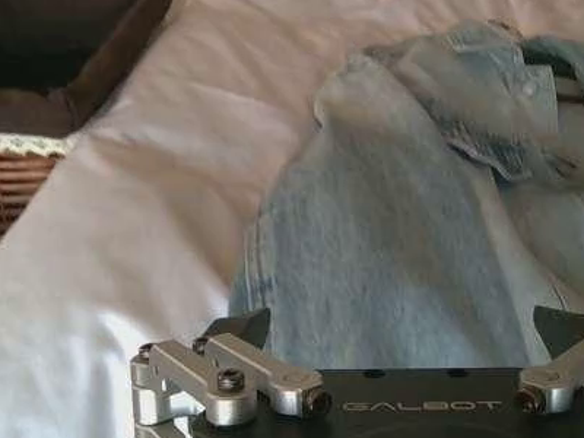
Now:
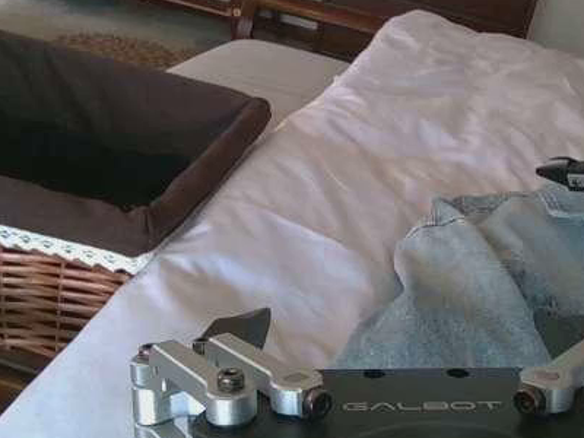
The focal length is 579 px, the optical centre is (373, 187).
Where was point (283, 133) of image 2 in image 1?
[191, 10]
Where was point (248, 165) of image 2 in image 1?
[160, 43]
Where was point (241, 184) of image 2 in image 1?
[156, 60]
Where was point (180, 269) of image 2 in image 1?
[110, 140]
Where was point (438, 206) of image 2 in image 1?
[350, 56]
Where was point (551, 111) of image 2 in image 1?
out of view
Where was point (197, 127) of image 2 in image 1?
[100, 16]
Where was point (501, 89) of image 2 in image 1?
out of view
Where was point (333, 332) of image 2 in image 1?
[266, 177]
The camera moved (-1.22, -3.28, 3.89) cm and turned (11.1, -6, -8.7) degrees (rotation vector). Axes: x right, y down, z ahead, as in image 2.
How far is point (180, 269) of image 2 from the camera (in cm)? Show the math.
Match in image 1: (110, 140)
Lens distortion: small
Without the rotation = (110, 140) rotated by (-11.1, 6, 8.7) degrees = (182, 219)
Shift in y = 219 - 269 = -50 px
Pixels from centre = 219 - 187 = 32 px
Depth = (focal length * move down - pixels from centre * move ahead) / shift = (579 * (-3.28) - 32 * 3.89) / (-50) = (-1899.12 - 124.48) / (-50) = -2023.6 / (-50) = 40.5 cm
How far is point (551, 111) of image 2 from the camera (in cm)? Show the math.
Match in image 1: out of view, so can't triangulate
Estimated depth ~ 102.1 cm
